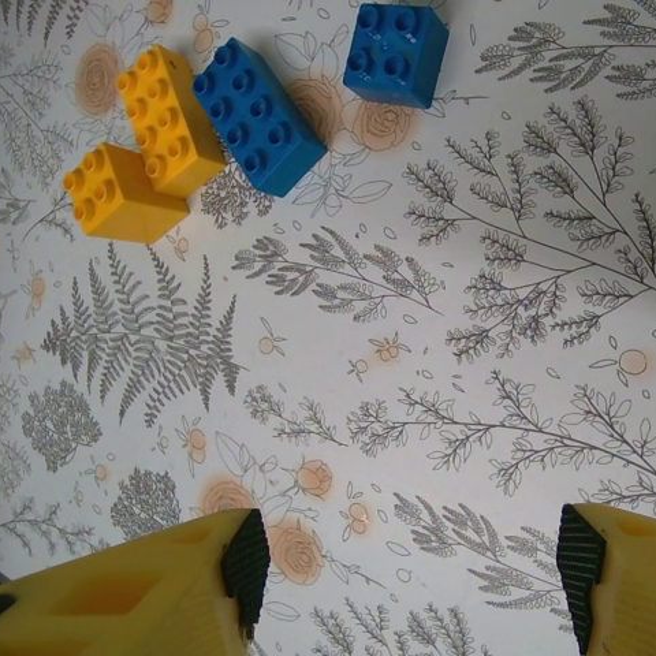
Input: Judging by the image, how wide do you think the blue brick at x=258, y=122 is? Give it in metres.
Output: 0.034 m
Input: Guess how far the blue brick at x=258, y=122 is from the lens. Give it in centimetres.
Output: 22.6 cm
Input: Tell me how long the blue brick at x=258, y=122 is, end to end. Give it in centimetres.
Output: 6.3 cm
